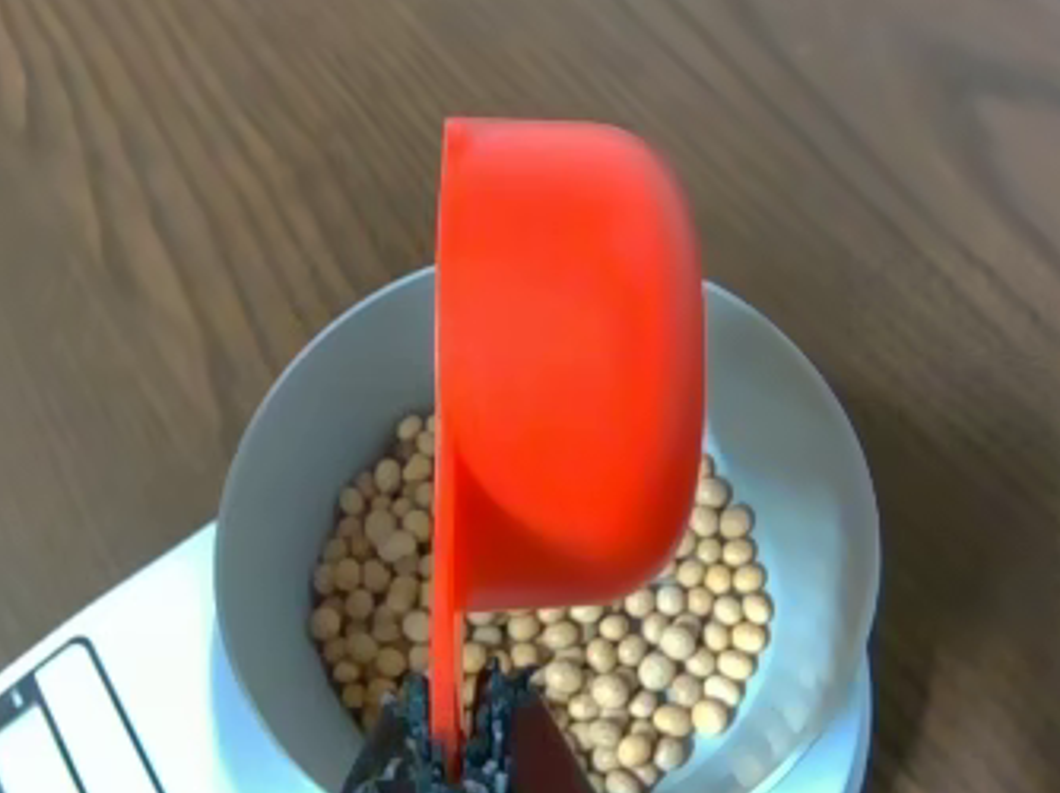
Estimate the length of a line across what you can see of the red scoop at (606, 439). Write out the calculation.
Actual span ≈ 2.6 cm
Endpoints: (439, 437), (699, 441)
Apparent span = √((699 - 439)² + (441 - 437)²) = 260 px
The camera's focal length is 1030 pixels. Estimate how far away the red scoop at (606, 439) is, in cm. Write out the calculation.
Distance from the camera = focal length × actual span / apparent span = 1030 × 2.6 / 260 = 10.3 cm
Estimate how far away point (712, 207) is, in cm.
31.2
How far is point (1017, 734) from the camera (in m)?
0.233
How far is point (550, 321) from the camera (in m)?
0.098
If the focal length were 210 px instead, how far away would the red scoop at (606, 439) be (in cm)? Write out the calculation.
Distance from the camera = focal length × actual span / apparent span = 210 × 2.6 / 260 = 2.1 cm
